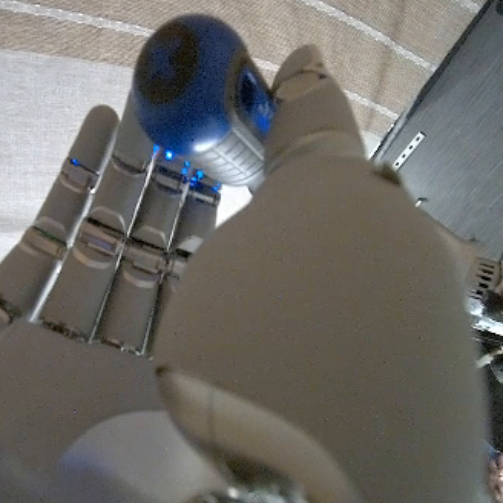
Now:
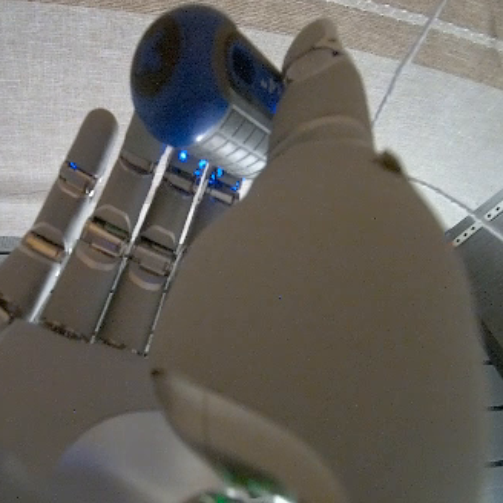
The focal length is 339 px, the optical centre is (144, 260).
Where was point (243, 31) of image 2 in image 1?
[100, 66]
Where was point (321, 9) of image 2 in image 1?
hidden
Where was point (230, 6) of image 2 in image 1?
[85, 44]
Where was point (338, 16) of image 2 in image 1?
hidden
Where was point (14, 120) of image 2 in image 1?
out of view
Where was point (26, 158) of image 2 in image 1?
out of view
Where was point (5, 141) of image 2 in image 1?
out of view
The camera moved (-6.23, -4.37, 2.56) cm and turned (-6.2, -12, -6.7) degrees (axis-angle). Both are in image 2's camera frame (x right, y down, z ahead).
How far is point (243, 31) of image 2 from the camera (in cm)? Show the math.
Match in image 1: (100, 66)
Lens distortion: small, but non-square pixels can throw off triangulation
Depth ~ 48.9 cm
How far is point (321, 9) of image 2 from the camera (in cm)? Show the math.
Match in image 1: hidden, so can't triangulate
Depth ~ 48.0 cm
